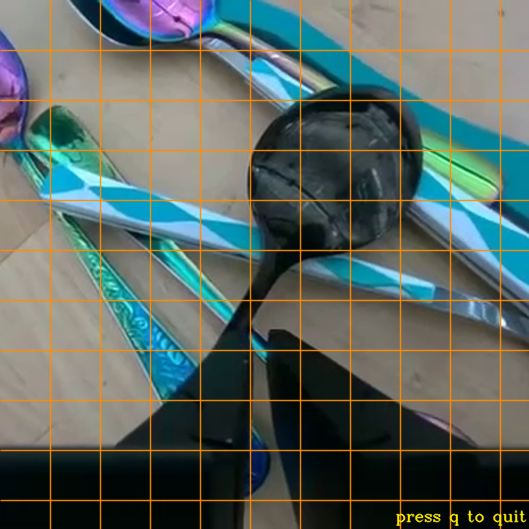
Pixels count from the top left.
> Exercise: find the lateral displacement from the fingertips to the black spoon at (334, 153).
Right: 1.5 cm.
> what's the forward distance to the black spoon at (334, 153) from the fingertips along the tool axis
0.6 cm.
